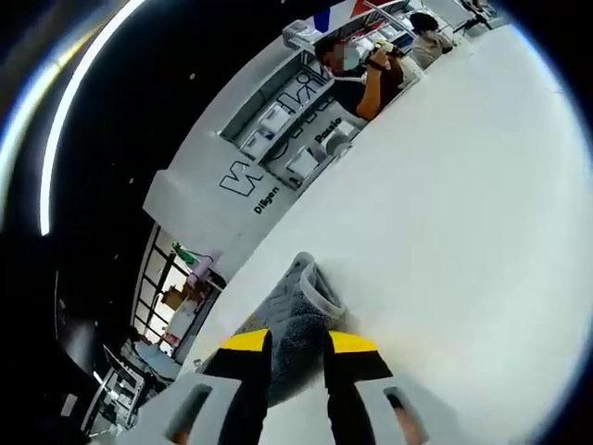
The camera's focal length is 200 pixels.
the spot at column 274, row 244-the spot at column 338, row 120 closer to camera	the spot at column 274, row 244
the spot at column 261, row 287/the spot at column 417, row 168 closer to camera	the spot at column 417, row 168
the spot at column 297, row 113 vs the spot at column 221, row 119 nearer	the spot at column 297, row 113
the spot at column 241, row 136 distance to camera	2.32 m
straight-line distance the spot at column 338, row 120 to the spot at column 261, row 287	2.63 m
the spot at column 241, row 136 distance from the spot at column 417, row 168	2.66 m
